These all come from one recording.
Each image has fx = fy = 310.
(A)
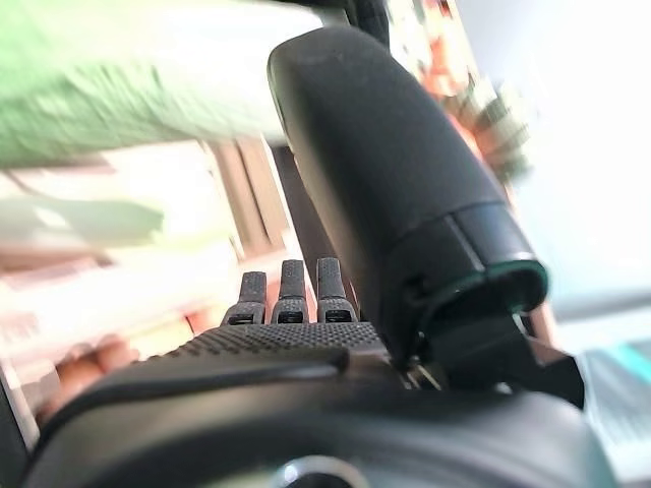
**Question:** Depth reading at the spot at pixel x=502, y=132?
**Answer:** Roughly 50.3 centimeters

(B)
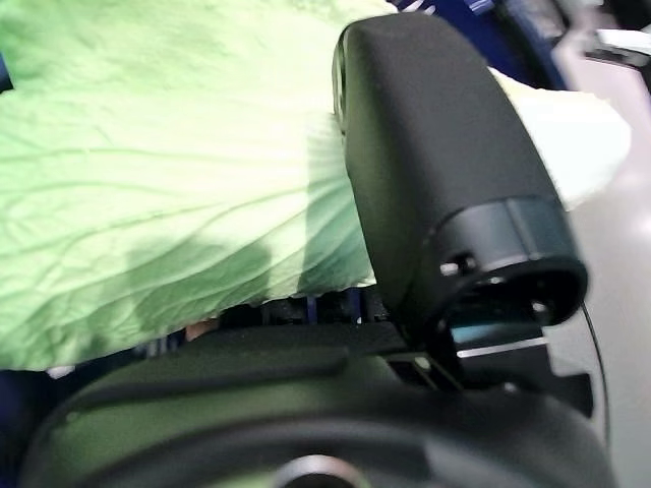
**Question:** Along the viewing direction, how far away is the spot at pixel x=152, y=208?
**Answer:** Roughly 10.0 centimeters

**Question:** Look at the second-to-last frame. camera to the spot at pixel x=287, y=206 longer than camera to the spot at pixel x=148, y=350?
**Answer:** Yep

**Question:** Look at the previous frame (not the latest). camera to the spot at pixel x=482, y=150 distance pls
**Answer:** Roughly 52.6 centimeters

